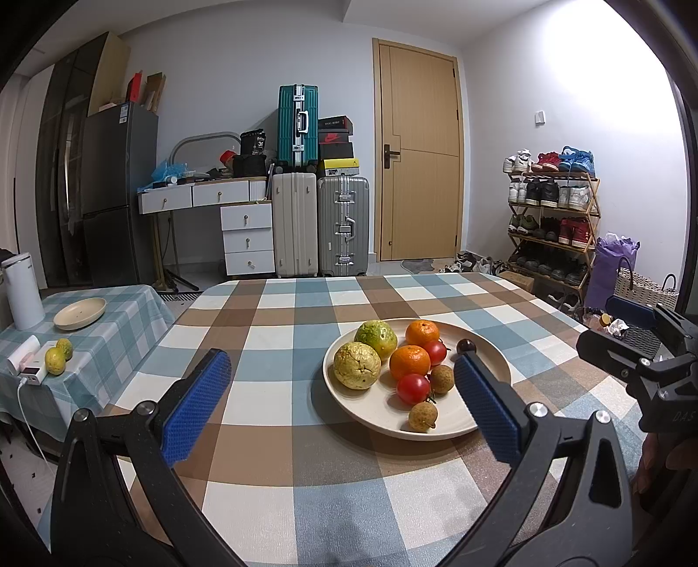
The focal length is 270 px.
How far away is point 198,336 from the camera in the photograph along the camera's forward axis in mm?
429

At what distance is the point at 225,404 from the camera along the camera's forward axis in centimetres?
28.2

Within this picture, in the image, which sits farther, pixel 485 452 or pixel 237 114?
pixel 237 114

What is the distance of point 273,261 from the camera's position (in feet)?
7.12

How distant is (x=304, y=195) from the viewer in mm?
2009

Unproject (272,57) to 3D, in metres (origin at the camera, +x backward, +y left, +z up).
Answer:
(-2.261, 0.803, 2.479)

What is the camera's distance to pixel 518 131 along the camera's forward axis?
213.0 centimetres

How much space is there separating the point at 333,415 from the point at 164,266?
10.118 ft

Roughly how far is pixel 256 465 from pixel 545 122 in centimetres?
304.2

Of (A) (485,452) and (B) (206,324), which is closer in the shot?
(A) (485,452)

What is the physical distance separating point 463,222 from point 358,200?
1.98 m

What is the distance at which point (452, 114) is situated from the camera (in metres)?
2.91

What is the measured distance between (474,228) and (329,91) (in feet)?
8.16

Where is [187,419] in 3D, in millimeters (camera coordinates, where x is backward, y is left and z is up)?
(-73, 55, -52)

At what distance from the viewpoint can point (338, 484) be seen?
0.19 m

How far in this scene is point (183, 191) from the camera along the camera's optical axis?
192.8cm

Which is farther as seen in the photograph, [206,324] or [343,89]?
[343,89]
